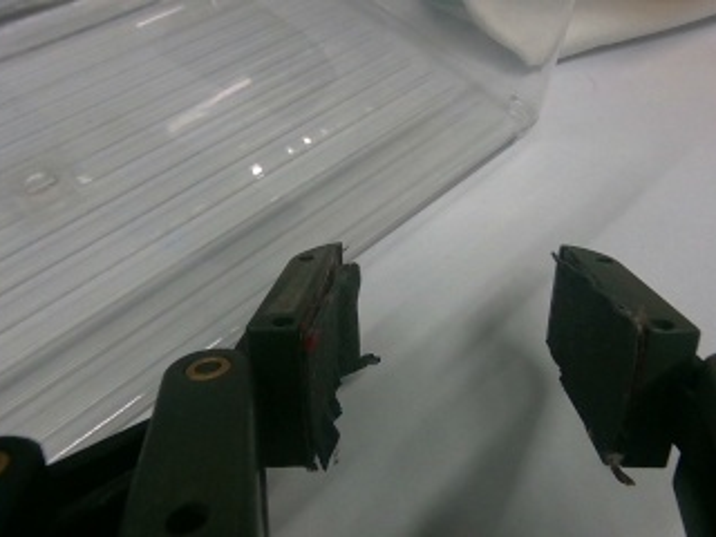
100 mm — is the tray wall at pixel (157, 182) closer than that to the camera? Reply YES or NO.
Answer: NO
Report the depth difference of point (688, 191) with respect to point (670, 401). Measure in mm.
Answer: 70 mm
whats closer to the camera point (524, 504) or point (157, 86)
Answer: point (524, 504)
Depth of point (578, 126) from the viewer? Measure in mm.
Answer: 151 mm
How far is point (506, 30) from me, looking through this camera? Measure in mm.
Answer: 156 mm
Find the real distance, not the image one, between point (300, 119) and the tray wall at pixel (157, 182). Measure in mm.
Answer: 48 mm
What depth would a depth sensor at the camera report for point (300, 119)? Measure in mm.
Answer: 160 mm
